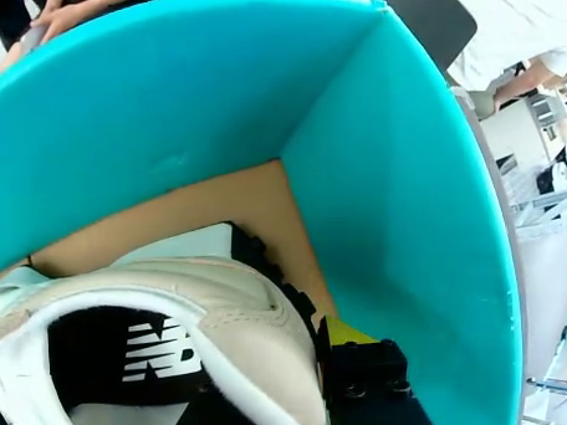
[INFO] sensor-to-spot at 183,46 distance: 5.4cm
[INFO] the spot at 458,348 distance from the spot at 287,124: 13.2cm
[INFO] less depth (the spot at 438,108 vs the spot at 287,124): the spot at 438,108
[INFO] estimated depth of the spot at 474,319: 6.7cm
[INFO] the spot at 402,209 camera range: 8.9cm
